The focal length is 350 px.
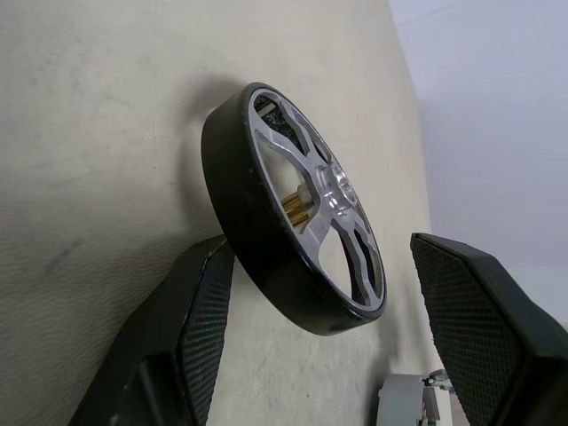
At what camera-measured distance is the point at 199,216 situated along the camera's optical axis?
0.101 m

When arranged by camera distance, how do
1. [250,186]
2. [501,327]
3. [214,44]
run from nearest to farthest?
[501,327], [250,186], [214,44]

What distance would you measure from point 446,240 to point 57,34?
0.104 metres

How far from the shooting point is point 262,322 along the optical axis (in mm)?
116

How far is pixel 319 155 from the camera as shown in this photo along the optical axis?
0.141 m

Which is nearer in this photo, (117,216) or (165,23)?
(117,216)

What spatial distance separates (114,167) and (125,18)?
41mm

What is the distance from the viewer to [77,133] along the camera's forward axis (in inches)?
2.91

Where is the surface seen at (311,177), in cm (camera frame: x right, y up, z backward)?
(1.0, 1.4, -12.7)

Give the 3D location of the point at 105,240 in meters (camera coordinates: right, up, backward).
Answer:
(-0.038, -0.005, -0.075)

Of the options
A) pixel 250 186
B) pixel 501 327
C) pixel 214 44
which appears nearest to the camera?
pixel 501 327

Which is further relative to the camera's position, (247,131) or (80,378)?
(247,131)

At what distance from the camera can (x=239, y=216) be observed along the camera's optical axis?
8.4cm

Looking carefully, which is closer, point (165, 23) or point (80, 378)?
point (80, 378)

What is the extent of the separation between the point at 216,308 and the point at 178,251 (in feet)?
0.068

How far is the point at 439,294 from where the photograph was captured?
0.085 metres

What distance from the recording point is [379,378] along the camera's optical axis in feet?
0.729

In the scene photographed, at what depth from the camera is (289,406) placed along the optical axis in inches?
4.83

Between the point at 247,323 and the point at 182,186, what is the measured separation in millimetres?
46

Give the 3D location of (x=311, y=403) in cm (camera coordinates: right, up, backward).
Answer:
(1.1, -7.5, -13.8)

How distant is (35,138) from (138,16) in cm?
4.8

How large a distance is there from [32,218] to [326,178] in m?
0.095

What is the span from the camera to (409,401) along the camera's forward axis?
0.187m
